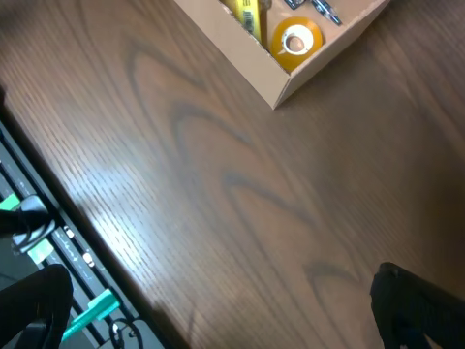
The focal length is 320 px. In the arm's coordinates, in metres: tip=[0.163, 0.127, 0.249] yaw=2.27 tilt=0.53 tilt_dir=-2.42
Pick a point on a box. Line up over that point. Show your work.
Box: at (272, 81)
Where the gripper would land: (221, 227)
Error right in the image ≈ 0.049 m
Error up in the image ≈ 0.143 m
Image right, in the arm's axes = (cos(yaw), sin(yaw)) = (cos(2.27), sin(2.27)) = (-0.644, 0.765)
Image up, in the arm's axes = (-sin(yaw), cos(yaw)) = (-0.765, -0.644)
Move = error right × image right + error up × image up = 0.049 × (-0.644, 0.765) + 0.143 × (-0.765, -0.644) = (-0.141, -0.055) m
Target = tip + move = (0.163, 0.127) + (-0.141, -0.055) = (0.022, 0.072) m
Distance to move = √((-0.141)² + (-0.055)²) = 0.151 m
Lined up before the move (within 0.02 m)? 0.151 ≥ 0.02, so no
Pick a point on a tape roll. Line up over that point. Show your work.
Tape roll: at (298, 37)
Where the gripper would land: (221, 227)
Error right in the image ≈ 0.087 m
Error up in the image ≈ 0.214 m
Image right, in the arm's axes = (cos(yaw), sin(yaw)) = (cos(2.27), sin(2.27)) = (-0.644, 0.765)
Image up, in the arm's axes = (-sin(yaw), cos(yaw)) = (-0.765, -0.644)
Move = error right × image right + error up × image up = 0.087 × (-0.644, 0.765) + 0.214 × (-0.765, -0.644) = (-0.220, -0.071) m
Target = tip + move = (0.163, 0.127) + (-0.220, -0.071) = (-0.057, 0.056) m
Distance to move = √((-0.220)² + (-0.071)²) = 0.231 m
Lined up before the move (within 0.02 m)? 0.231 ≥ 0.02, so no
